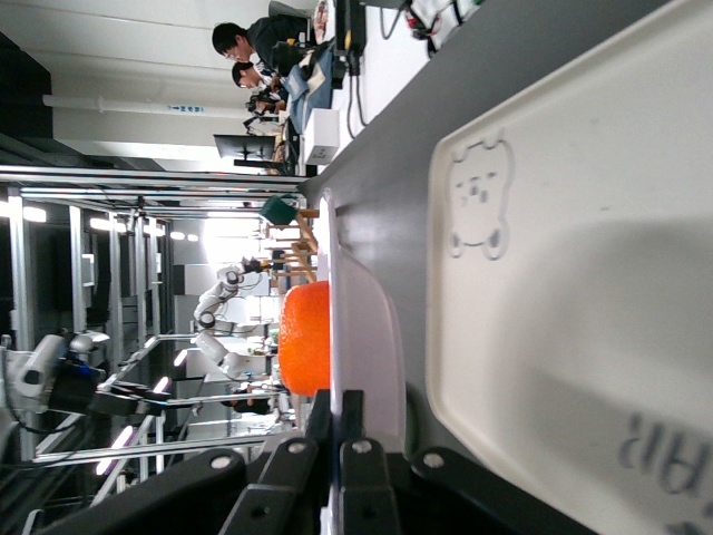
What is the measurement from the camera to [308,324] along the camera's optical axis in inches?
8.27

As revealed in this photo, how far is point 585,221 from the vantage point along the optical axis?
0.244 metres

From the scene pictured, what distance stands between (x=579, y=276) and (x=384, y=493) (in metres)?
0.203

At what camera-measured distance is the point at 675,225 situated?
18.9 centimetres

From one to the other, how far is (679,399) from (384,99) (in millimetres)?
599

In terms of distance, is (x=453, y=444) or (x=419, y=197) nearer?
(x=453, y=444)

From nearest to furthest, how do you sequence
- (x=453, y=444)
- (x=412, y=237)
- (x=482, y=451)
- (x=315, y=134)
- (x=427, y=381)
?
(x=482, y=451) → (x=453, y=444) → (x=427, y=381) → (x=412, y=237) → (x=315, y=134)

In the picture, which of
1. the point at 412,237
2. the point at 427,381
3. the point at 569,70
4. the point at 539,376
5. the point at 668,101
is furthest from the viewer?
the point at 412,237

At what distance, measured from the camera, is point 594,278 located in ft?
0.777

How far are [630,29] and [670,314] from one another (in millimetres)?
136

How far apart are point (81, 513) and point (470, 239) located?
0.335 meters

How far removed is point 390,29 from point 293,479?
2.258 feet

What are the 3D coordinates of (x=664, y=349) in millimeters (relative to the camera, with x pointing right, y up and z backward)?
(138, -36, -193)

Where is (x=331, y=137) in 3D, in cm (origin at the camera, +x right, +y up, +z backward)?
(-7.1, 32.5, -106.7)

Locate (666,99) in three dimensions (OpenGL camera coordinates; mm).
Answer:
(139, 77, -194)

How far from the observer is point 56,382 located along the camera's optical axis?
0.685 metres

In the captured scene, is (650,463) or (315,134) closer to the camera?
(650,463)

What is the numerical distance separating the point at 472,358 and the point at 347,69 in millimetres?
815

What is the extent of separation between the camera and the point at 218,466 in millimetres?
109

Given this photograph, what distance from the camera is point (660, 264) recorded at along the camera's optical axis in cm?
19.7

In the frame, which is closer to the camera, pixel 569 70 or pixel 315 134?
pixel 569 70

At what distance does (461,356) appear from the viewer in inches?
15.58

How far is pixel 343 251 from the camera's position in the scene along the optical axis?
0.198 m
